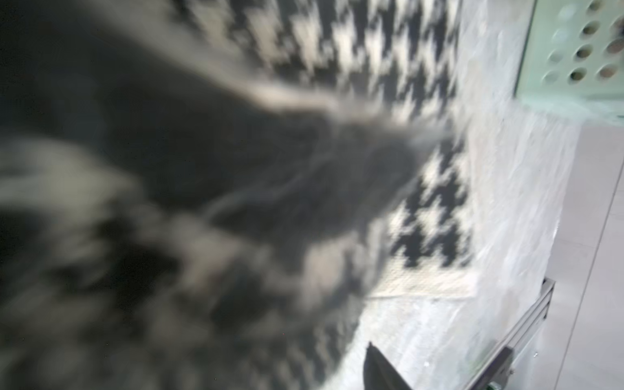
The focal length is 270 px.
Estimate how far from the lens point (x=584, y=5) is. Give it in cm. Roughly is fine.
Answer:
It's 22 cm away.
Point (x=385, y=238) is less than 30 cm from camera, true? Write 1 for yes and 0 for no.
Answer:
1
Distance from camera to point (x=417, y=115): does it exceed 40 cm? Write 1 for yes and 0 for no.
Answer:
0
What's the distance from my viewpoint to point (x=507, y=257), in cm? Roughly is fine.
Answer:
I'd estimate 35 cm.
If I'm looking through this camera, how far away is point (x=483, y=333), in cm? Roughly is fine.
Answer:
Approximately 36 cm.
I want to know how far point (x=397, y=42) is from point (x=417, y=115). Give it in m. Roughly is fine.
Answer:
Around 0.04 m, point to point.
